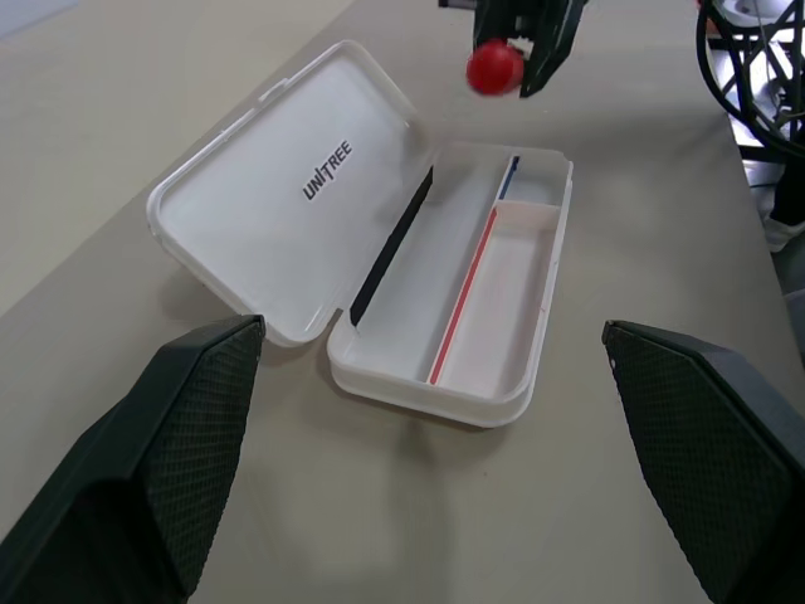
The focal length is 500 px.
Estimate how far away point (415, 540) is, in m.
0.17
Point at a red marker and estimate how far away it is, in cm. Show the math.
Pixel: (496, 63)
Edge pixels: (467, 67), (522, 67)
Span in pixels = 522 - 467 = 55 px
True span ≈ 2.4 cm
Depth = focal length × true span / span in pixels = 500 × 2.4 / 55 = 21.8 cm
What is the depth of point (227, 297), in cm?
18.6
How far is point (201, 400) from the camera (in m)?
0.07
